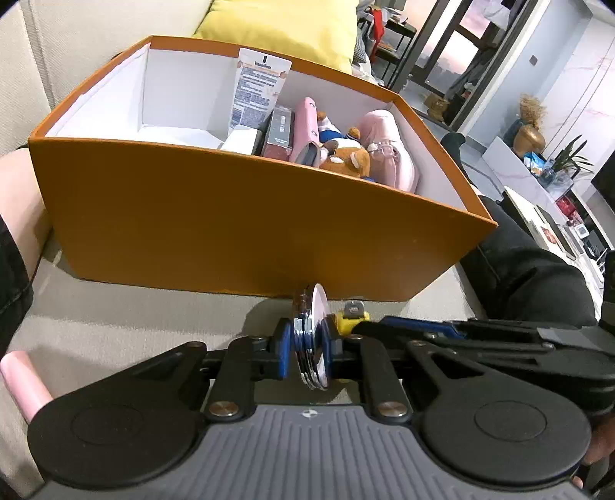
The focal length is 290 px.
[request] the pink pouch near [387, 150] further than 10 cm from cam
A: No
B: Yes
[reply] B
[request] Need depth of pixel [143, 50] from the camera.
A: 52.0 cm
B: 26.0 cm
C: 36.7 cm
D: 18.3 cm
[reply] D
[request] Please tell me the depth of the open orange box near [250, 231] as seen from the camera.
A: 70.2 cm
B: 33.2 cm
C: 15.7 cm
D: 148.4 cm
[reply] C
